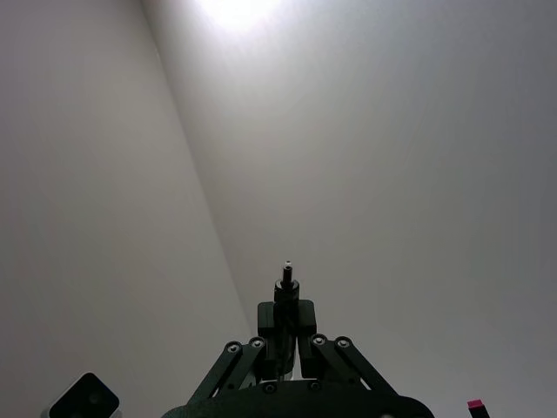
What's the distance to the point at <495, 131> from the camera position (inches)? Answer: 16.4 inches.
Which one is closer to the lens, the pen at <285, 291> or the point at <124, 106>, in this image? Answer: The pen at <285, 291>.
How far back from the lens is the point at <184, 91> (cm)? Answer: 94.9 centimeters.
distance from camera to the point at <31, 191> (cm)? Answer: 64.0 centimeters.
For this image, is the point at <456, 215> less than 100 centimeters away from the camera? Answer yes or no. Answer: Yes.
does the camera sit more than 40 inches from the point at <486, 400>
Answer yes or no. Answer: No.
